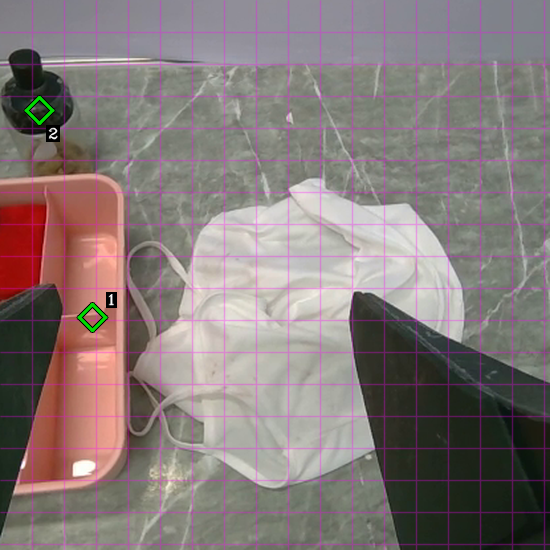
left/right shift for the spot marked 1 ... Left 9.3 cm.
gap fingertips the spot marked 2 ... 34.1 cm.
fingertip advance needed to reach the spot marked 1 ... 11.6 cm.
